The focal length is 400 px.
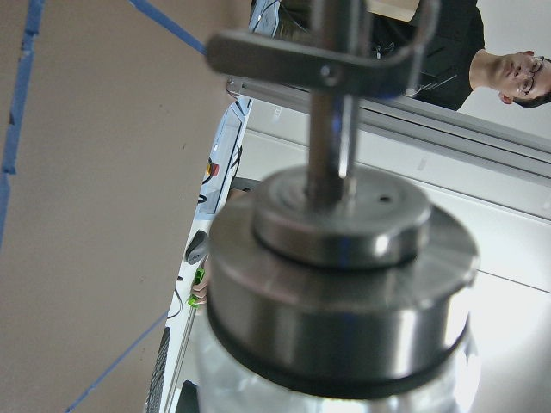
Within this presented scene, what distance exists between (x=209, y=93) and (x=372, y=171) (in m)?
0.389

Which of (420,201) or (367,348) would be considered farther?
(420,201)

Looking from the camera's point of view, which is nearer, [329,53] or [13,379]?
[329,53]

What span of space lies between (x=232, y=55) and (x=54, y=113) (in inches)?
7.18

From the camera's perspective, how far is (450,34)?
3.618ft

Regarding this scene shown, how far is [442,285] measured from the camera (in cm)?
14.1

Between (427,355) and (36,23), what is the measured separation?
255 mm

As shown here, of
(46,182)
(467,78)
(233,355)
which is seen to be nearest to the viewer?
(233,355)

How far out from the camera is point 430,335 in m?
0.139

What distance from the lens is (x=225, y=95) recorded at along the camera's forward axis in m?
0.589

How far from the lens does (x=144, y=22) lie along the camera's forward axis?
327 millimetres

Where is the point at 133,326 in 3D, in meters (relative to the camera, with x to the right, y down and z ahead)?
(-0.189, 0.160, 0.525)

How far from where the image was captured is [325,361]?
0.435ft

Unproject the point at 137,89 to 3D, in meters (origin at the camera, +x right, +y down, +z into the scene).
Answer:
(-0.122, -0.102, 0.349)

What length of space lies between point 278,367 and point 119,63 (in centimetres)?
26.8

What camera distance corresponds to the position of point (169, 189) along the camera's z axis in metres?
0.501

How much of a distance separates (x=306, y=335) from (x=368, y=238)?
0.125 feet

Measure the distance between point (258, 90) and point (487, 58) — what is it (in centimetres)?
132.5

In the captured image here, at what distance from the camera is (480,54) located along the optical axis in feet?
5.047

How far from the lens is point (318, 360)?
13.3 cm

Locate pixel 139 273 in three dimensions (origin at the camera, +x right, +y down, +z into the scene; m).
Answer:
(-0.169, 0.084, 0.490)

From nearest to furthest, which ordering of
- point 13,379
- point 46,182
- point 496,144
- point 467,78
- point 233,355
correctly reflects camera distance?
point 233,355, point 46,182, point 13,379, point 496,144, point 467,78

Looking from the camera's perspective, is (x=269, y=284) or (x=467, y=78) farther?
(x=467, y=78)
